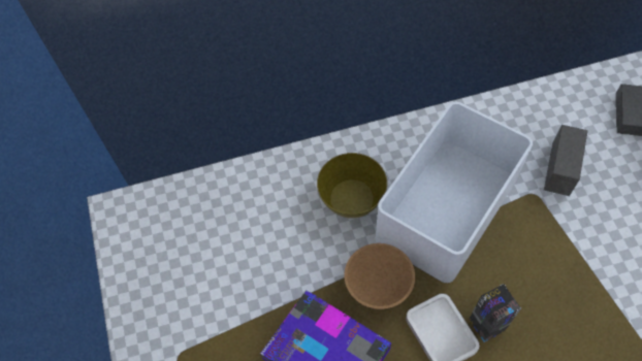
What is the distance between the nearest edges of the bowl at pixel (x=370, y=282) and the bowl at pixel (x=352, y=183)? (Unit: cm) 3.8
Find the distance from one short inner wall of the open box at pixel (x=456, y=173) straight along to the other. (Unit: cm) 17.4
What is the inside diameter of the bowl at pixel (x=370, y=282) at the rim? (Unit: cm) 7.6
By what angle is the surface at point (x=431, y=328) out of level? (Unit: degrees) 0
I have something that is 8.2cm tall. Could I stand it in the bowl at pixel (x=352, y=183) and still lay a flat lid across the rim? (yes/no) No.
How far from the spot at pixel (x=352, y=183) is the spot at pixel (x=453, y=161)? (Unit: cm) 13.6
